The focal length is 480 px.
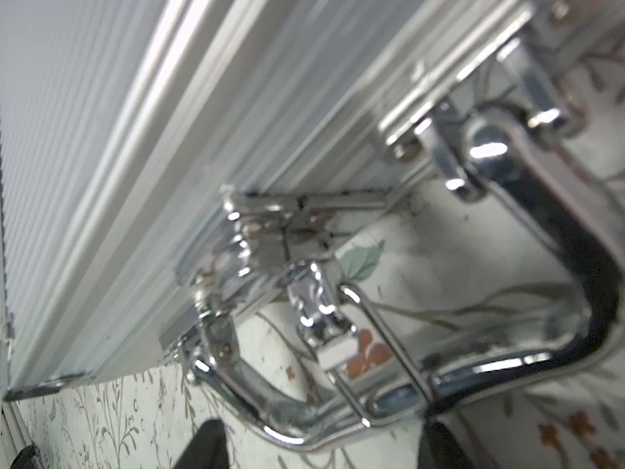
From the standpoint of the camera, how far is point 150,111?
0.068 metres

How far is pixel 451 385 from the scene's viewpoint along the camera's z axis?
91mm

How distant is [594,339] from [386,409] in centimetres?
4.7

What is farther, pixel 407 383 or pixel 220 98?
pixel 407 383

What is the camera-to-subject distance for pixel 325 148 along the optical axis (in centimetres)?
7.4

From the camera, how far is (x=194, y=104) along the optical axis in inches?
2.53

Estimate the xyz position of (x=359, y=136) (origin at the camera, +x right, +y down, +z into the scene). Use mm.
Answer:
(7, -14, 73)

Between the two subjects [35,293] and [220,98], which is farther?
[35,293]

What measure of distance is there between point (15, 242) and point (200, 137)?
0.100m

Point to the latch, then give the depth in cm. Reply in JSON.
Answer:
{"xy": [310, 308], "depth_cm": 9.8}

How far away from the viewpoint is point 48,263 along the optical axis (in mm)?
110

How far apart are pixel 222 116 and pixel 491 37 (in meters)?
0.037

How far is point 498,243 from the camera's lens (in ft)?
0.297

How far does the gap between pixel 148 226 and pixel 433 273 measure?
0.191 feet

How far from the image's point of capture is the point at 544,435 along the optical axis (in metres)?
0.086

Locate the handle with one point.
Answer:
(585, 233)

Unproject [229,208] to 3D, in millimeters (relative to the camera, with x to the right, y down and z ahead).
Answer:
(-14, -5, 82)

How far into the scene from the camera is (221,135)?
0.227 ft

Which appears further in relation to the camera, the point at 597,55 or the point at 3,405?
the point at 3,405
